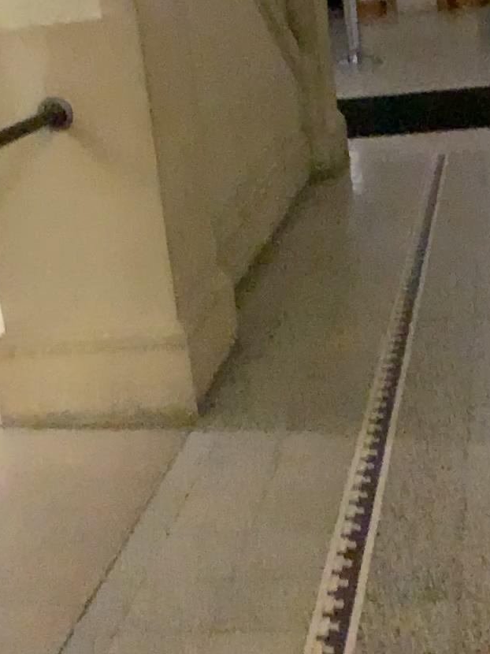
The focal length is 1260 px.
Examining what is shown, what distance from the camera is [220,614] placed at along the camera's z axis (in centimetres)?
267

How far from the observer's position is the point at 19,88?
3.61 meters

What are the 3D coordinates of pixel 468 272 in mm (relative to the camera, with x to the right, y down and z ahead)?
(836, -203, 4675)

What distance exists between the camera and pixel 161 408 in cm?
377

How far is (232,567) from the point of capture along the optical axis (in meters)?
2.85

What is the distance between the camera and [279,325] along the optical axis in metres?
4.40

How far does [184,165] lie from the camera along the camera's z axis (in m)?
3.95

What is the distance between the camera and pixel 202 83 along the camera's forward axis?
459cm

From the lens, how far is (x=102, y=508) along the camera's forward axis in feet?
10.5

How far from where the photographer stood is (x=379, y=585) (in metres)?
2.71
